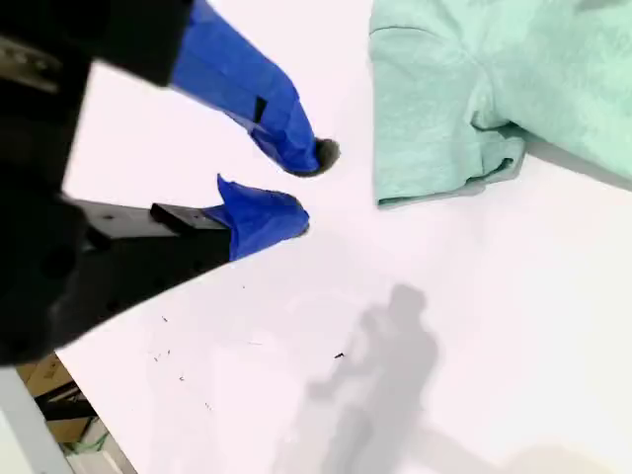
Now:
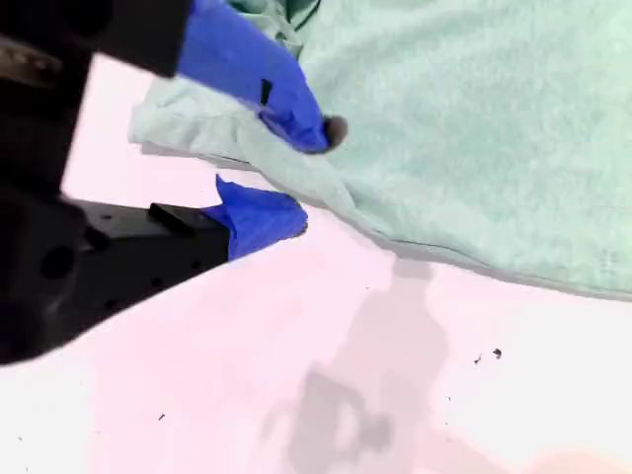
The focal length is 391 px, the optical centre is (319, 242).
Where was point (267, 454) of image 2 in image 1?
[473, 444]
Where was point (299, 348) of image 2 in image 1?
[567, 338]
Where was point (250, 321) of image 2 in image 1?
[492, 282]
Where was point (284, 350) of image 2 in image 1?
[540, 333]
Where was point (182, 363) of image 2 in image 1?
[371, 305]
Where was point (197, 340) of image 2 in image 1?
[401, 284]
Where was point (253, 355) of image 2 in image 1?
[484, 326]
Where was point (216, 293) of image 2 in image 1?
[444, 234]
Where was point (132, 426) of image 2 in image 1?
[287, 353]
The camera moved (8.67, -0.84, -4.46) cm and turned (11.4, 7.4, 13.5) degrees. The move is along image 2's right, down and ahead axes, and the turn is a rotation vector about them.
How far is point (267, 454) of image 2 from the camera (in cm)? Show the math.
Match in image 1: (473, 444)
Lens distortion: small
With the camera's turn undone = (473, 444) rotated by (-11.4, -7.4, -13.5) degrees = (487, 499)
Parallax in x = 487 - 267 = 220 px
Pixels from centre = 487 - 319 = 168 px
Depth = (focal length * move right - pixels from centre * move ahead) / parallax = (391 * 8.67 - 168 * (-4.46)) / 220 = (3389.97 - (-749.28)) / 220 = 4139.25 / 220 = 18.8 cm
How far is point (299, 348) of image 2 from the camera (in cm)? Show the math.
Match in image 1: (567, 338)
Lens distortion: small
With the camera's turn undone = (567, 338) rotated by (-11.4, -7.4, -13.5) degrees = (536, 359)
Parallax in x = 536 - 299 = 237 px
Pixels from centre = 536 - 319 = 217 px
Depth = (focal length * move right - pixels from centre * move ahead) / parallax = (391 * 8.67 - 217 * (-4.46)) / 237 = (3389.97 - (-967.82)) / 237 = 4357.79 / 237 = 18.4 cm
